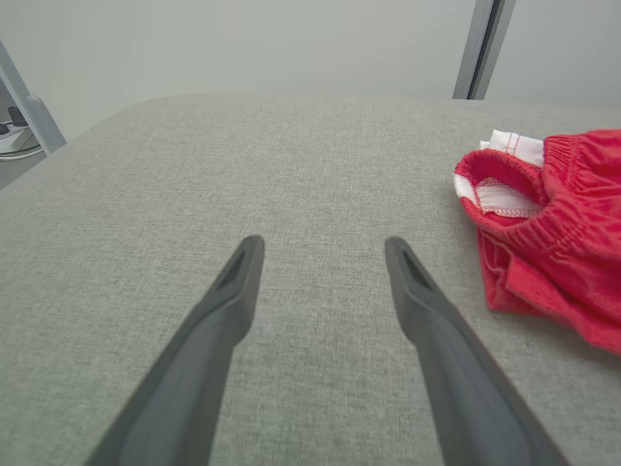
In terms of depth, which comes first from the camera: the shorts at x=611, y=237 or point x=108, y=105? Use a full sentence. From the camera's viewpoint, the closer of the shorts at x=611, y=237 and point x=108, y=105 is the shorts at x=611, y=237.
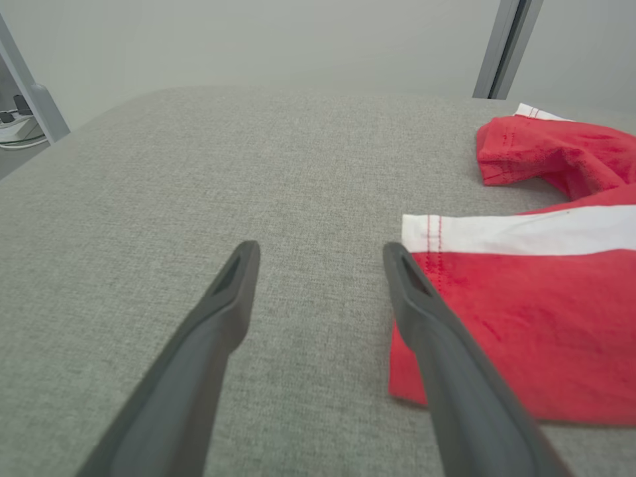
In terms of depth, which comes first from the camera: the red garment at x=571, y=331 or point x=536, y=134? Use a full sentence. From the camera's viewpoint, the closer of the red garment at x=571, y=331 and point x=536, y=134 is the red garment at x=571, y=331.
